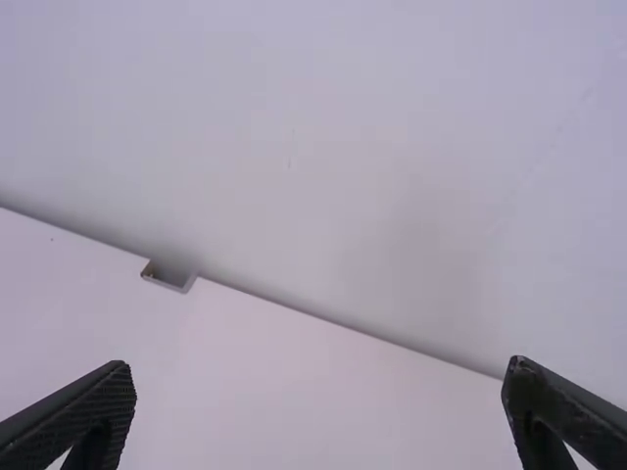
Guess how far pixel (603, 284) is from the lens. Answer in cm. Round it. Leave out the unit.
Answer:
38
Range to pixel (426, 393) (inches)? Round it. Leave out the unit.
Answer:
18
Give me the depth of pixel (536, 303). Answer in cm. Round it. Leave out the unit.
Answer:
42
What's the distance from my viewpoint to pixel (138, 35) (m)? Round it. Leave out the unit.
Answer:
0.33
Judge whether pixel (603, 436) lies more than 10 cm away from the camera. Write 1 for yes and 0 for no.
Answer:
0
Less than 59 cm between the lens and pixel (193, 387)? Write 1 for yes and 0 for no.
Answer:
1
